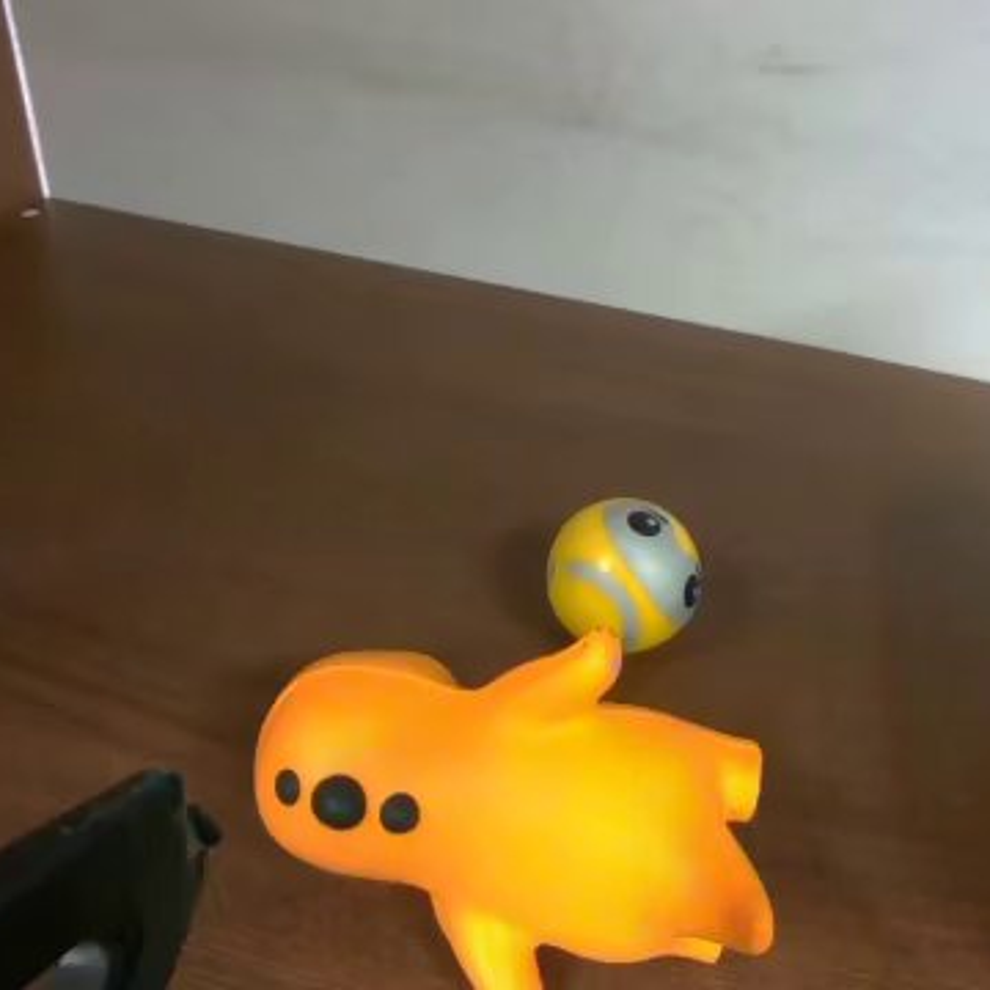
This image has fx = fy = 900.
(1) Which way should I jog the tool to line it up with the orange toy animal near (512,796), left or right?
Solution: Left.
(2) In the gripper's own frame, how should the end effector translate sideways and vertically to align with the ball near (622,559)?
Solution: Left: 0.1 in / down: 3.2 in.
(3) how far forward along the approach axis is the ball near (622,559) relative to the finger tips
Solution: ~7.7 in.
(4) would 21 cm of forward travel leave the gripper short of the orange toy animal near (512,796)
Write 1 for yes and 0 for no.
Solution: 0
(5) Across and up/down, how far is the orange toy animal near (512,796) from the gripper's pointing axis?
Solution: Left: 1.1 in / down: 3.4 in.
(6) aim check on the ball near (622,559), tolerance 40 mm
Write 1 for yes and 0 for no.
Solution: 0
